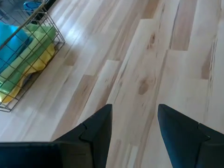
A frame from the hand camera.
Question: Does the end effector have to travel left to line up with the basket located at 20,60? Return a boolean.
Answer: true

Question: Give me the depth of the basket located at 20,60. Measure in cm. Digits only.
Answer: 35.5

